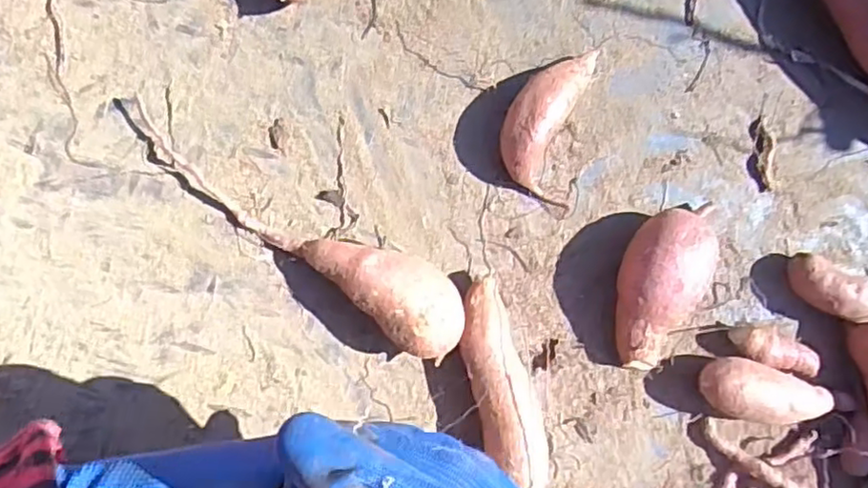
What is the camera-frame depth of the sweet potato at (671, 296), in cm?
38.8
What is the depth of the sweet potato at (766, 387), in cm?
39.5
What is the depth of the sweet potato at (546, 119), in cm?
38.9
